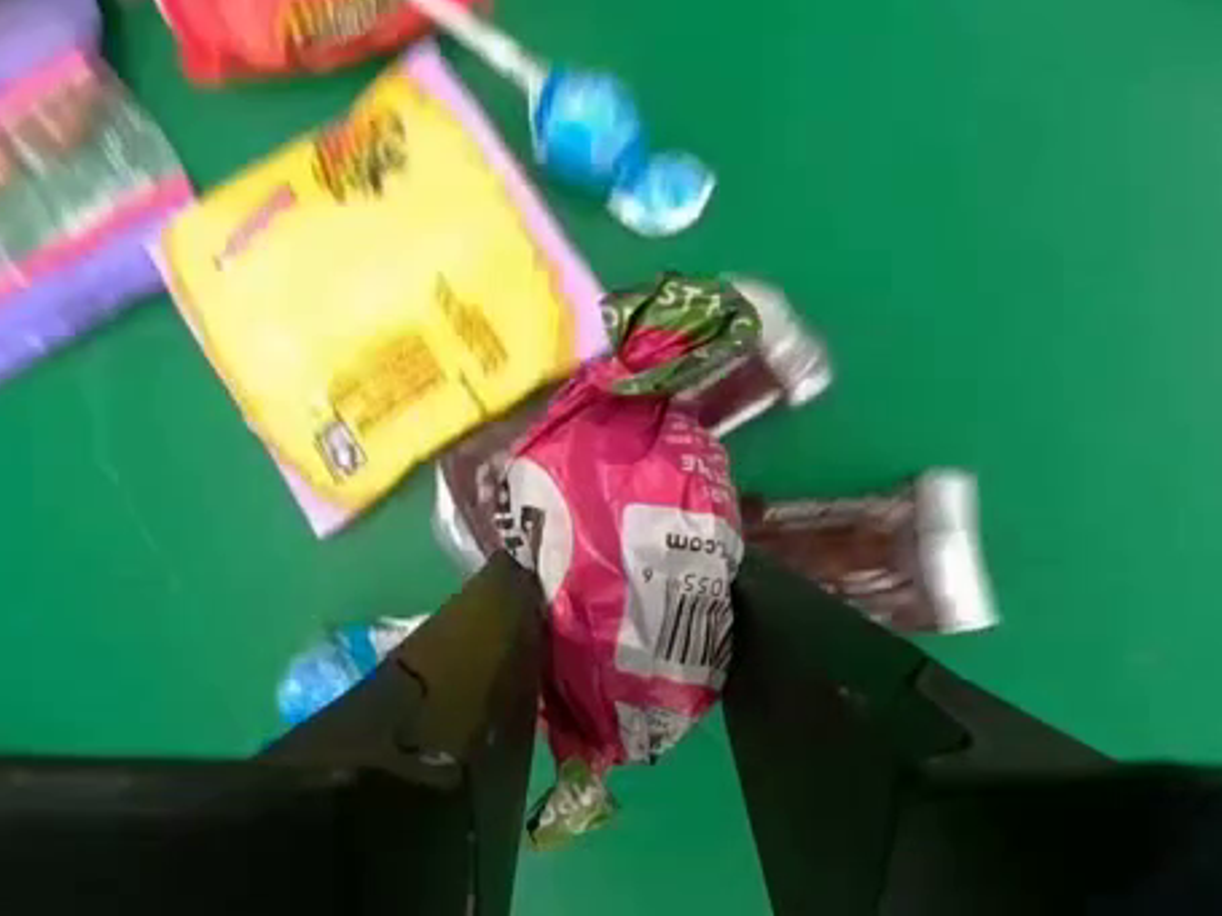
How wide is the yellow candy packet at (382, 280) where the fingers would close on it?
80 millimeters
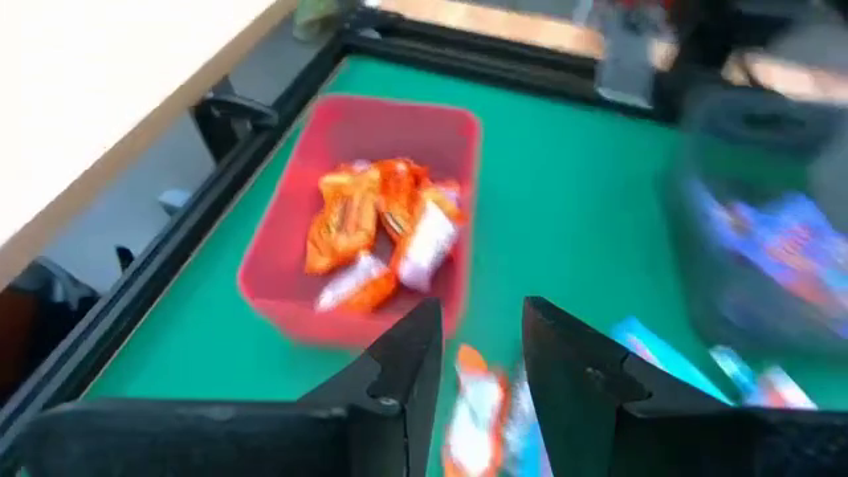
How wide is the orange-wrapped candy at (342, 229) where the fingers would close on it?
48 millimeters
